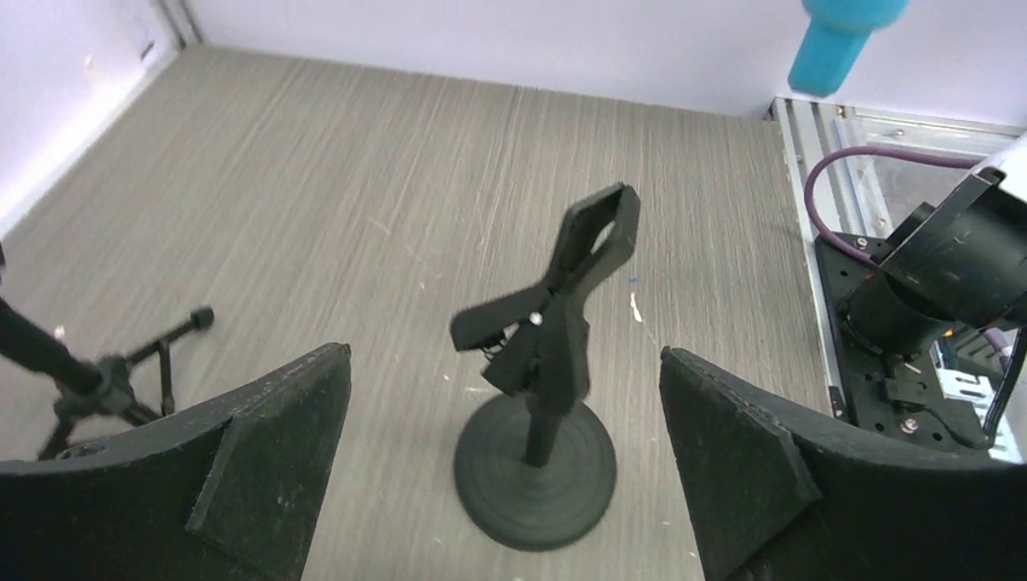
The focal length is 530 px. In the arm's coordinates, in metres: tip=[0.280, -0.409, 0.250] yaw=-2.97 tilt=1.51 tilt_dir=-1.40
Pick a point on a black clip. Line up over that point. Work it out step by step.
Black clip: at (537, 357)
Going straight down, the gripper lands at: (506, 532)
Gap right in the image: about 0.010 m
Gap up in the image: about 0.009 m
Image right, in the arm's axes = (cos(yaw), sin(yaw)) = (cos(-2.97), sin(-2.97)) = (-0.985, -0.171)
Image up, in the arm's axes = (-sin(yaw), cos(yaw)) = (0.171, -0.985)
Move = gap right * image right + gap up * image up = 0.010 * (-0.985, -0.171) + 0.009 * (0.171, -0.985) = (-0.008, -0.011) m
Goal = tip + move = (0.280, -0.409) + (-0.008, -0.011) = (0.272, -0.420) m
Length of the move = sqrt((-0.008)^2 + (-0.011)^2) = 0.014 m
Lined up before moving (within 0.02 m)? 0.014 < 0.02, so yes
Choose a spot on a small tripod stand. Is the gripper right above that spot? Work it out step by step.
Small tripod stand: at (537, 484)
Going straight down, the gripper lands at: (506, 532)
Gap right in the image: about 0.019 m
Gap up in the image: about 0.027 m
Image right, in the arm's axes = (cos(yaw), sin(yaw)) = (cos(-2.97), sin(-2.97)) = (-0.985, -0.171)
Image up, in the arm's axes = (-sin(yaw), cos(yaw)) = (0.171, -0.985)
Move = gap right * image right + gap up * image up = 0.019 * (-0.985, -0.171) + 0.027 * (0.171, -0.985) = (-0.014, -0.030) m
Goal = tip + move = (0.280, -0.409) + (-0.014, -0.030) = (0.266, -0.439) m
Length of the move = sqrt((-0.014)^2 + (-0.030)^2) = 0.033 m
Lined up (within 0.02 m)? 0.033 >= 0.02, so no
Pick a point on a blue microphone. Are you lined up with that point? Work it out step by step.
Blue microphone: at (828, 41)
Going straight down, the gripper lands at: (506, 532)
Gap right in the image: about 0.107 m
Gap up in the image: about 0.095 m
Image right, in the arm's axes = (cos(yaw), sin(yaw)) = (cos(-2.97), sin(-2.97)) = (-0.985, -0.171)
Image up, in the arm's axes = (-sin(yaw), cos(yaw)) = (0.171, -0.985)
Move = gap right * image right + gap up * image up = 0.107 * (-0.985, -0.171) + 0.095 * (0.171, -0.985) = (-0.089, -0.112) m
Goal = tip + move = (0.280, -0.409) + (-0.089, -0.112) = (0.191, -0.521) m
Length of the move = sqrt((-0.089)^2 + (-0.112)^2) = 0.143 m
Lined up (within 0.02 m)? 0.143 >= 0.02, so no
